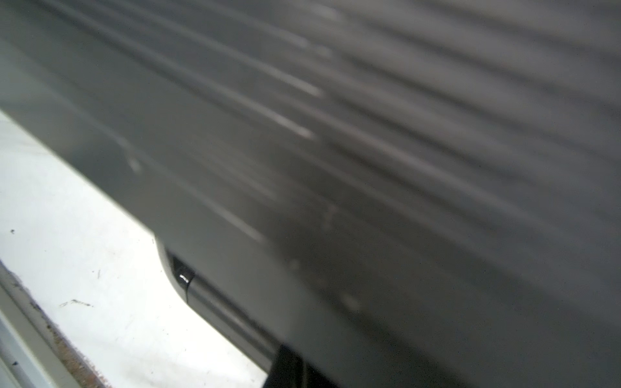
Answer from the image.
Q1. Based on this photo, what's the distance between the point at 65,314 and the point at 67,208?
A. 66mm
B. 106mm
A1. A

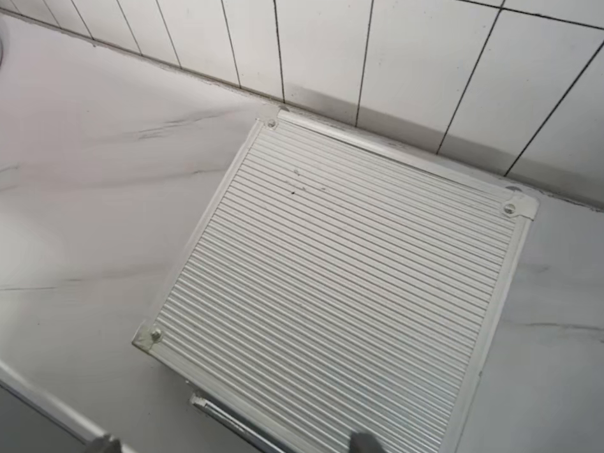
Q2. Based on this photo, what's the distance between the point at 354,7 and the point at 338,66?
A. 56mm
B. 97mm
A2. A

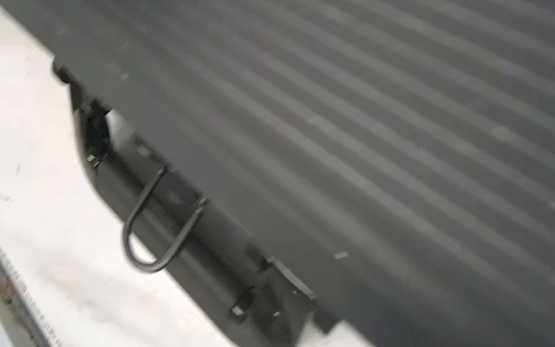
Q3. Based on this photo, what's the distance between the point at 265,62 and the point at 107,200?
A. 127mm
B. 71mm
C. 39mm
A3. A

